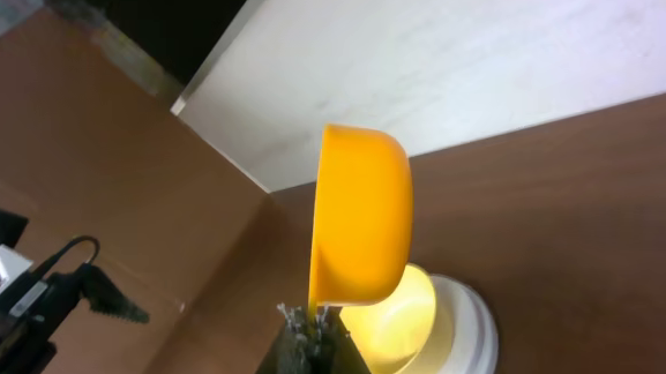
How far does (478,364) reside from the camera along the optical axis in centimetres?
32.0

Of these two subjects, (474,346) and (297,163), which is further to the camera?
(297,163)

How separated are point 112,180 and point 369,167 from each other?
101.0 cm

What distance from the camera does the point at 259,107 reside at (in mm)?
828

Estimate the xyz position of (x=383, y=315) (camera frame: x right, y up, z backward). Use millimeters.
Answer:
(54, -138, -403)

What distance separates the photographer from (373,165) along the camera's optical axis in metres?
0.111

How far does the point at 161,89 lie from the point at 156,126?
113 mm

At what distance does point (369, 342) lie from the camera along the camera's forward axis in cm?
38.9

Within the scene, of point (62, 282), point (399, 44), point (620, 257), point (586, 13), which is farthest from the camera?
point (399, 44)

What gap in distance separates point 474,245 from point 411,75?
0.261 meters

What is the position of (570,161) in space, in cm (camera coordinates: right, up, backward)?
(27.1, 3.0, -43.6)

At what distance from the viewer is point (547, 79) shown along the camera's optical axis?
0.461 meters

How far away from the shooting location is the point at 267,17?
1.989 feet

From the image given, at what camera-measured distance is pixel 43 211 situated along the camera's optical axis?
0.847 m

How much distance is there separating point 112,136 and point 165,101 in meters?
0.179

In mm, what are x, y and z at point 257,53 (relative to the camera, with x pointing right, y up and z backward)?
(-139, 246, -687)

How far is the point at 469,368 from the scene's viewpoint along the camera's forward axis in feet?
1.029

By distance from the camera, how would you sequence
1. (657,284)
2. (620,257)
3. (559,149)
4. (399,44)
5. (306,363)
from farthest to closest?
(399,44) → (559,149) → (620,257) → (657,284) → (306,363)

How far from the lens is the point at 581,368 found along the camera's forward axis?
0.290 m

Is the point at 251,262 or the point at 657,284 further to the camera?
the point at 251,262

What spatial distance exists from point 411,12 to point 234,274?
0.712 meters

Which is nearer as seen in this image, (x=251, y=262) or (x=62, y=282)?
(x=62, y=282)

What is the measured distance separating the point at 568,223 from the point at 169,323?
3.039 feet
